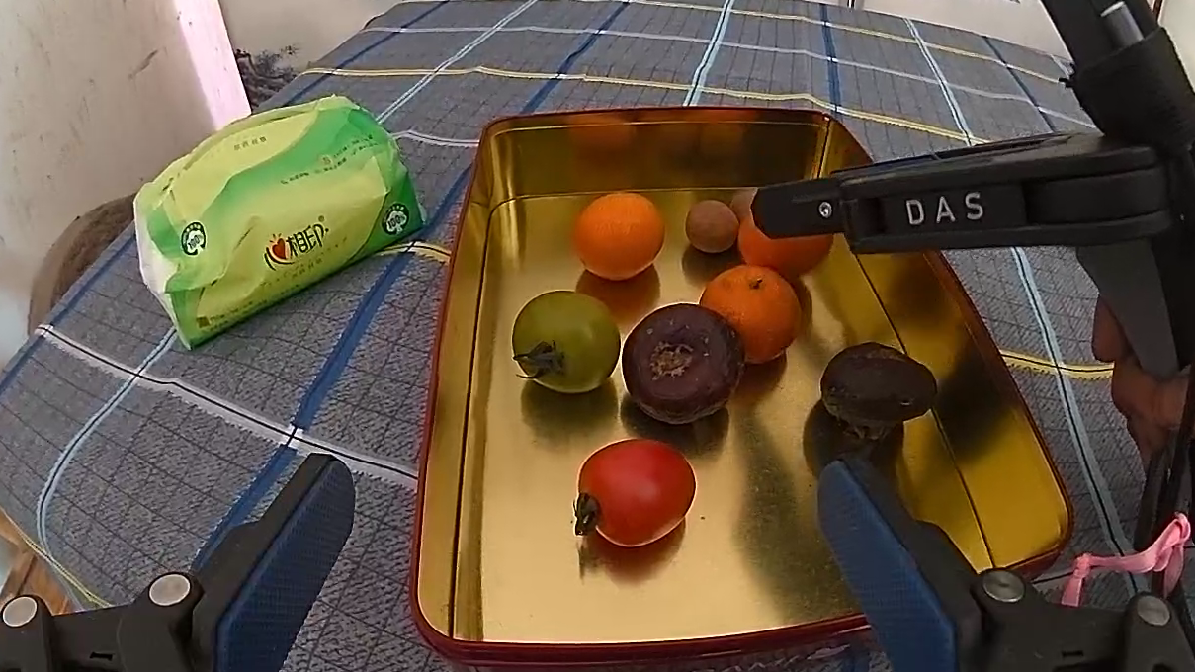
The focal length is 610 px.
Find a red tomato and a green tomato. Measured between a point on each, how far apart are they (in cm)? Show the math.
Red tomato: pixel (638, 485), depth: about 16.4 cm
Green tomato: pixel (566, 334), depth: about 20.3 cm
Difference in the image plane: about 4.5 cm
Depth difference = 20.3 - 16.4 = 3.9 cm
Total distance = sqrt(difference in the image plane^2 + depth difference^2) = sqrt(4.5^2 + 3.9^2) = 6.0 cm
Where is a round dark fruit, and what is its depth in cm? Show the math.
Position in the image: (681, 352)
Edge pixels: (649, 414), (712, 312)
Size in the image = sqrt((712 - 649)^2 + (414 - 312)^2) = 120 px
Real size: about 4.1 cm
Distance = focal length * real size / size in the image = 610 * 4.1 / 120 = 20.8 cm
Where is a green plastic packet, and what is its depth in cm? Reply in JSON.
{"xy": [281, 201], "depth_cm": 24.3}
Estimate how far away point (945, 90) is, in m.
0.433
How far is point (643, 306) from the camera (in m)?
0.255
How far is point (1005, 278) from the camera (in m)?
0.261
